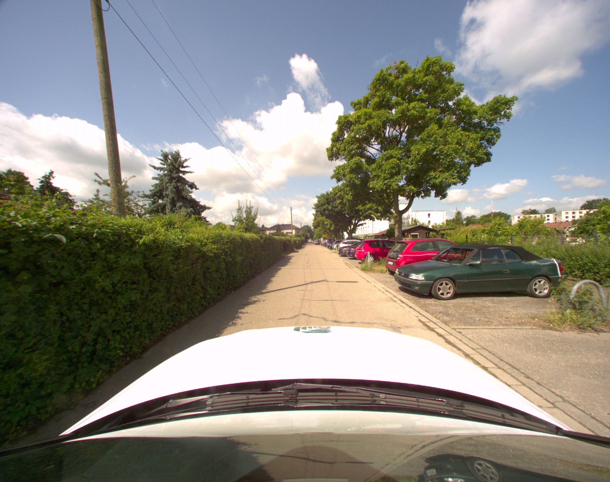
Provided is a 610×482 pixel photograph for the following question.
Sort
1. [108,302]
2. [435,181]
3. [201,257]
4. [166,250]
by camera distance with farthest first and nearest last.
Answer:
[435,181] → [201,257] → [166,250] → [108,302]

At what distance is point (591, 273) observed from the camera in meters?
7.27

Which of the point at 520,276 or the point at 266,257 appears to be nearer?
the point at 520,276

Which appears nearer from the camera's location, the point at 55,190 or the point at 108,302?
the point at 108,302

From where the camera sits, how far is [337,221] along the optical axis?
84.5 ft

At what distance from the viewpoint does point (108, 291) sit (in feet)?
9.35

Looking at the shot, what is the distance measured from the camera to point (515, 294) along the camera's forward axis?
6.11m

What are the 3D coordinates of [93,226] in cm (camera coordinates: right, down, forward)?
(-264, -17, 279)

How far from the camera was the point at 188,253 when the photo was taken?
180 inches

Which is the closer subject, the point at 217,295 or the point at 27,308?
the point at 27,308

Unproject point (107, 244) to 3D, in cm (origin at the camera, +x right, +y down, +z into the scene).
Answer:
(-249, 6, 281)

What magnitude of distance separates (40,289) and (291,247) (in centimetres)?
2662

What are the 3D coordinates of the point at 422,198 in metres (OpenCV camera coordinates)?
(6.31, -2.26, 12.73)

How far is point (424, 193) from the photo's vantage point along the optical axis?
40.3 ft

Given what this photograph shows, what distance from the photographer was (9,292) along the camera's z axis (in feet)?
6.10

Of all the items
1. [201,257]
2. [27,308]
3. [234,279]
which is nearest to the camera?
[27,308]

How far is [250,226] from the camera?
1248cm

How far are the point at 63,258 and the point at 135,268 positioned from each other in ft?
3.65

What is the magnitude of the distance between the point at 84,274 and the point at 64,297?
27cm

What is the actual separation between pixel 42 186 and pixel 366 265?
34.2m

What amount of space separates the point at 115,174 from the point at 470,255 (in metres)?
8.10

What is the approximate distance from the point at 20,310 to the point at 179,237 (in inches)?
101

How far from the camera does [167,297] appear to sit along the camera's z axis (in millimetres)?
3982
